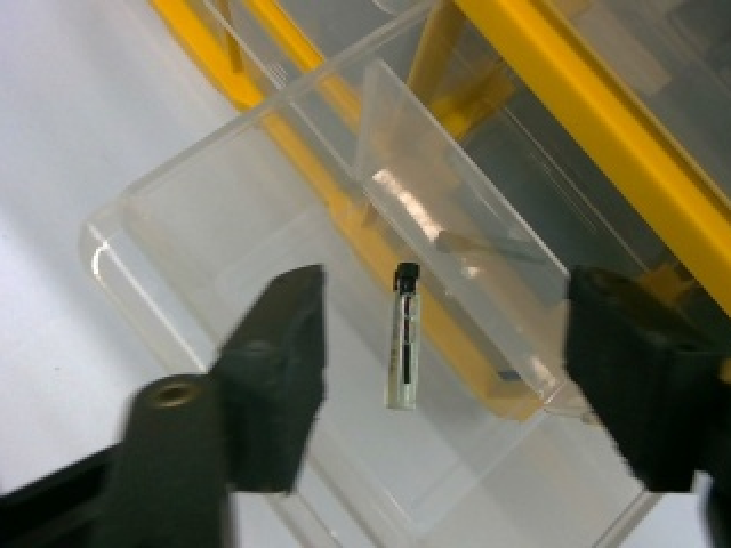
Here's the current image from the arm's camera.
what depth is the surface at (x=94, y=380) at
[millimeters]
~279 millimeters
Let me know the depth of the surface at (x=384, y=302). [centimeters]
~30.6 centimeters
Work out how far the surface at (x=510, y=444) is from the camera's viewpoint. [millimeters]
~293 millimeters
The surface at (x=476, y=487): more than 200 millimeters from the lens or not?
Yep
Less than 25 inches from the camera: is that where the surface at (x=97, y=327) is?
Yep
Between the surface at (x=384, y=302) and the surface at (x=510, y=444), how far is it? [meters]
~0.114 meters
